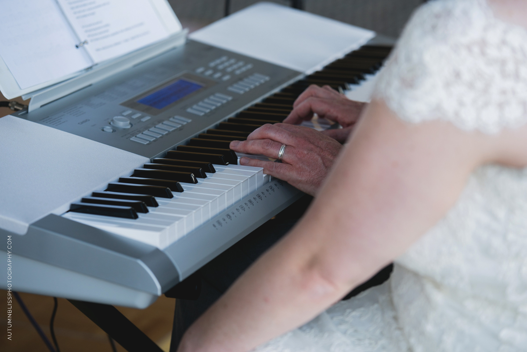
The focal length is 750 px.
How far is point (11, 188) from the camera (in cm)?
86.8
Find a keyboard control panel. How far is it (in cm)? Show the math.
Position in the image: (166, 99)
Opposite edges: (20, 116), (301, 74)
Size in the image = sqrt((301 - 20)^2 + (116 - 74)^2) = 284 px
Actual size ≈ 42.1 cm
Depth = focal length * actual size / size in the image = 750 * 42.1 / 284 = 111.2 cm
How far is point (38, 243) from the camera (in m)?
0.831
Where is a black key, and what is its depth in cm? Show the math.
Position in the image: (104, 210)
Opposite edges: (69, 206), (136, 213)
Size in the image = sqrt((136 - 69)^2 + (213 - 206)^2) = 67 px
Actual size ≈ 7.6 cm
Depth = focal length * actual size / size in the image = 750 * 7.6 / 67 = 85.1 cm
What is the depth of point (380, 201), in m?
0.682
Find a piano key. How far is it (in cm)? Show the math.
Position in the image: (126, 228)
Opposite edges: (63, 214), (168, 237)
Size in the image = sqrt((168 - 63)^2 + (237 - 214)^2) = 107 px
Actual size ≈ 11.8 cm
Depth = focal length * actual size / size in the image = 750 * 11.8 / 107 = 82.7 cm
